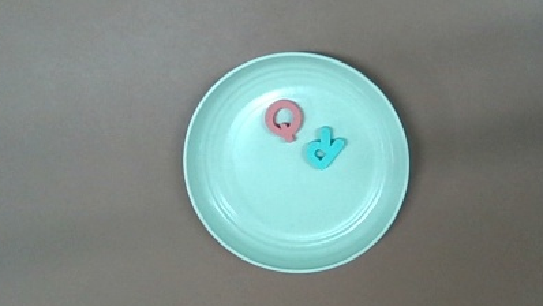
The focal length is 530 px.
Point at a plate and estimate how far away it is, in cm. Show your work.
Pixel: (296, 157)
Edges: (216, 83), (376, 242)
Size in pixels = sqrt((376 - 216)**2 + (242 - 83)**2) = 226 px
True size ~ 19.9 cm
Distance = focal length * true size / size in pixels = 530 * 19.9 / 226 = 46.7 cm
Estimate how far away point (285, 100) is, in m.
0.473
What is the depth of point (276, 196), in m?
0.494
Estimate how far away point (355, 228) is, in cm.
48.9
